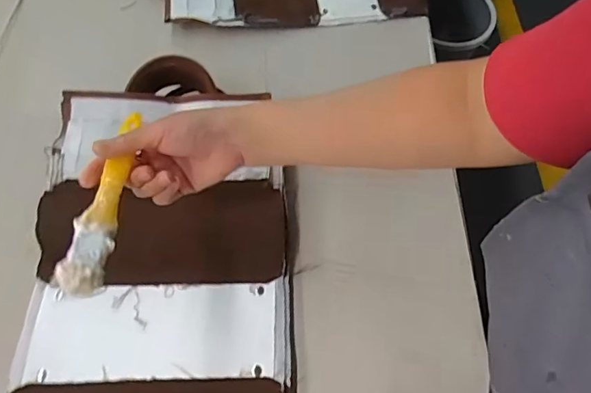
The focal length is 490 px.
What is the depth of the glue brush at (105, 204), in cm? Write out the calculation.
Edge pixels: (133, 113), (76, 295)
Actual size parallel to the image plane ≈ 14.5 cm
Apparent size = √((133 − 76)² + (295 − 113)²) = 191 px
Distance from the camera = focal length × actual size / apparent size = 490 × 14.5 / 191 = 37.2 cm
